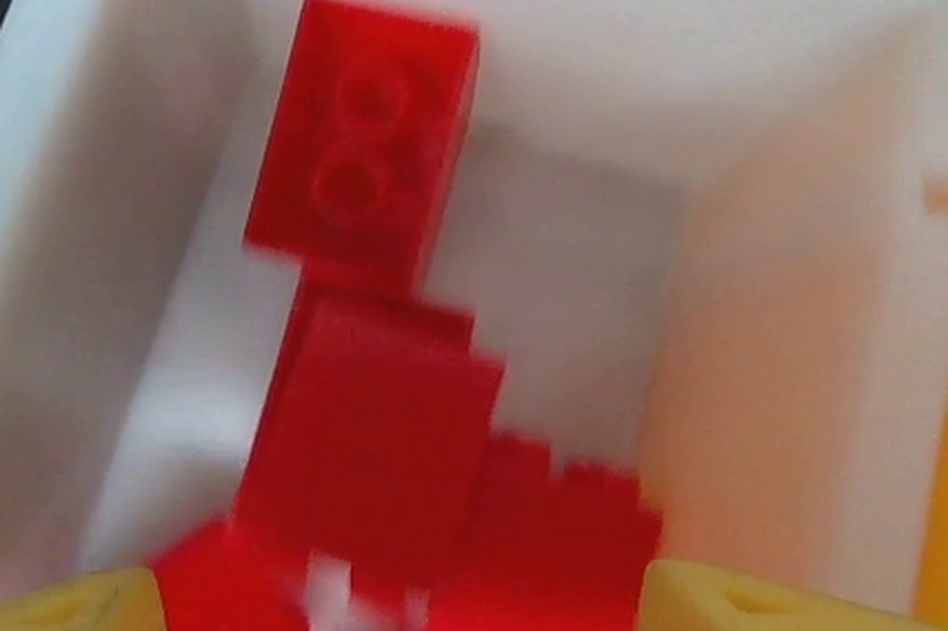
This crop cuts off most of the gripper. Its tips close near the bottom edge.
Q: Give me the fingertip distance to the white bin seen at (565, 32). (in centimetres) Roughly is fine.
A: 9 cm
